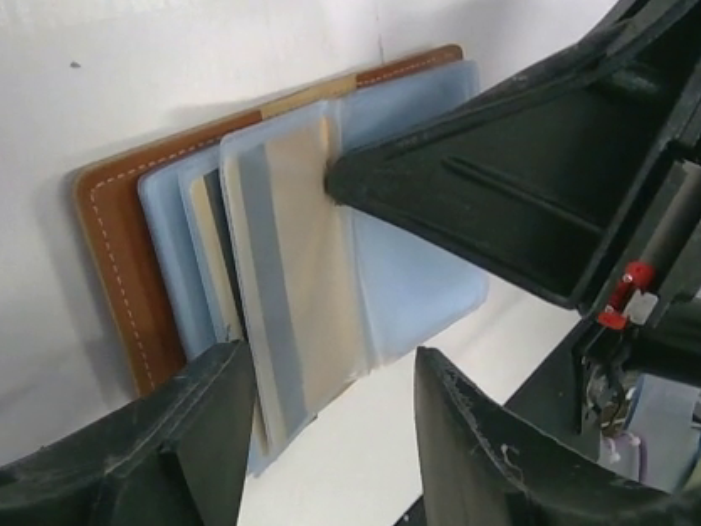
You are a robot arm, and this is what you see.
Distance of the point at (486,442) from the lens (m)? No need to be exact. It's roughly 0.09 m from the lens.
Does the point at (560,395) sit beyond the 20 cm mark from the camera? yes
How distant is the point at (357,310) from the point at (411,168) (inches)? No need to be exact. It comes to 2 in.
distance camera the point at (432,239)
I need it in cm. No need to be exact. Around 19 cm.
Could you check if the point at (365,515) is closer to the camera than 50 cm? yes
